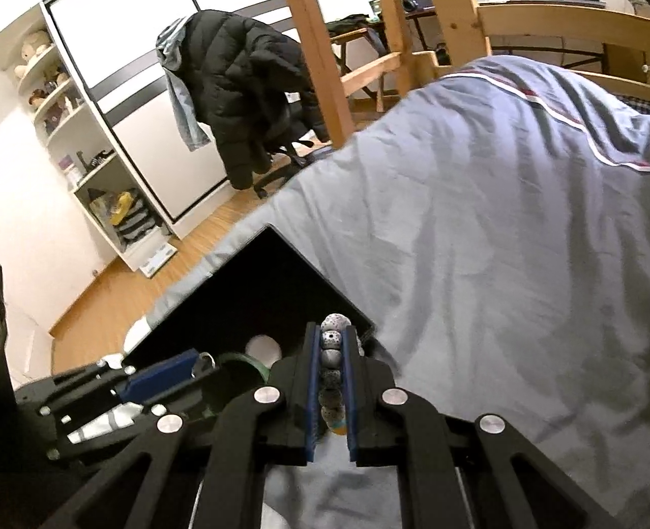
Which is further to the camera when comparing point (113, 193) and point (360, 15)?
point (113, 193)

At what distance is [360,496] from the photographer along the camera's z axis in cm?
16.2

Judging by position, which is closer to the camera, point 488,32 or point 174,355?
point 174,355

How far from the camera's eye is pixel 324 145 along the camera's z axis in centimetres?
172.7

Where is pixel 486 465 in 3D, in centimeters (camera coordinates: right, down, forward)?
(3.4, 4.3, 5.0)

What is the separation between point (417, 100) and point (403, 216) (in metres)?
0.180

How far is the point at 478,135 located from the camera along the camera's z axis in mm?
299

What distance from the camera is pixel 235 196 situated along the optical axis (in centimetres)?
200.8

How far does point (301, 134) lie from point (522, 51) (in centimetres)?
133.4

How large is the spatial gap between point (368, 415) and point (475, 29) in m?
0.734

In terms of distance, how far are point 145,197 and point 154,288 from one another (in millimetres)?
621

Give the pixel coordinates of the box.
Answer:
(276,283)

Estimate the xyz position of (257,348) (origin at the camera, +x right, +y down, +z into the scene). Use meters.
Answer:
(-0.060, 0.074, 0.267)

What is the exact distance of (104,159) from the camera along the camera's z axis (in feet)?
5.088

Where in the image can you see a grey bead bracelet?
[332, 353]

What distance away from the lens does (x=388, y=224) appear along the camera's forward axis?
28.9cm

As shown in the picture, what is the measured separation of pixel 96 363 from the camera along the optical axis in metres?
0.153

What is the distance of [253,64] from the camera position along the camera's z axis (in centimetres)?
93.1
